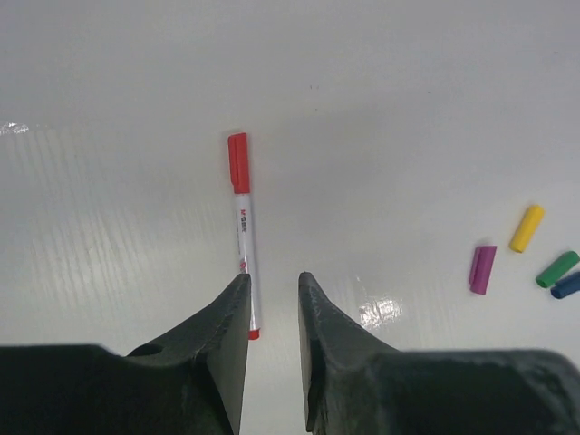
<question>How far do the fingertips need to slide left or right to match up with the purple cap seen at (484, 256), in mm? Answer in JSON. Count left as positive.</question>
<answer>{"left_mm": -164}</answer>
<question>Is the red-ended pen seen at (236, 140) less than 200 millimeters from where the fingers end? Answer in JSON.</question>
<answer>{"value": true}</answer>
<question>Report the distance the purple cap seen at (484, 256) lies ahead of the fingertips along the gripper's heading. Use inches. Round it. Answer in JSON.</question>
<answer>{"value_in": 4}</answer>
